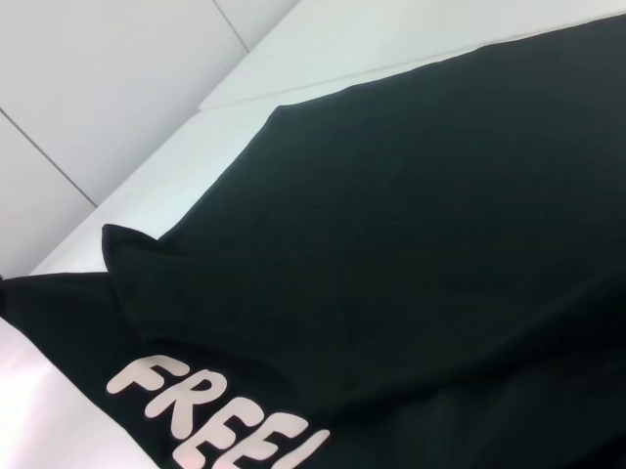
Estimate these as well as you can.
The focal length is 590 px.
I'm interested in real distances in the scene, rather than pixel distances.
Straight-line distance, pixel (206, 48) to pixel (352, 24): 12.2 inches.
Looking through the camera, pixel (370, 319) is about 14.3 inches away.
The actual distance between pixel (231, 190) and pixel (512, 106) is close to 11.9 inches.
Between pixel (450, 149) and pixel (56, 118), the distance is 26.3 inches.
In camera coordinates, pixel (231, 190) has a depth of 24.8 inches.
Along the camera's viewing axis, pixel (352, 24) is 32.7 inches out.
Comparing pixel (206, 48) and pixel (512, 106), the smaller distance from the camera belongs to pixel (512, 106).
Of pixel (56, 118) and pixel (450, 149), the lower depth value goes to pixel (450, 149).
